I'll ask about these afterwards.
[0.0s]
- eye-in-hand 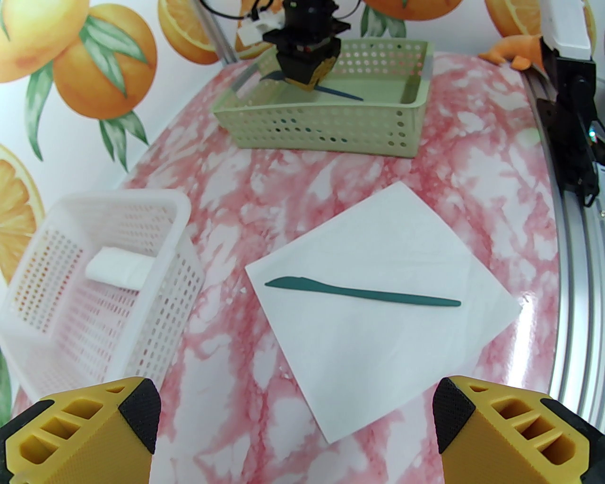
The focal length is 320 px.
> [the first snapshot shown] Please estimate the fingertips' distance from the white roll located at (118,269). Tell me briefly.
Estimated at 357mm.
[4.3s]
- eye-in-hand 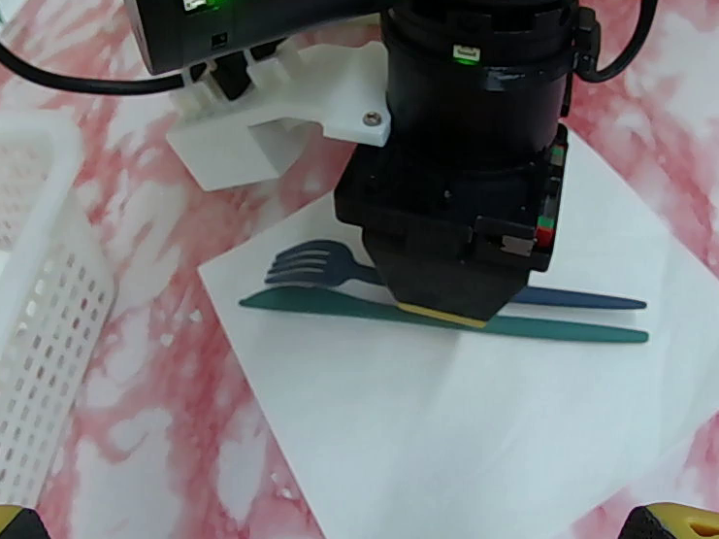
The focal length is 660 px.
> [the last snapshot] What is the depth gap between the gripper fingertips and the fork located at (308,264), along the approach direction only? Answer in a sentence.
That'd be 205mm.
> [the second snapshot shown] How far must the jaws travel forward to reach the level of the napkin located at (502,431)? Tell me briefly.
Approx. 122mm.
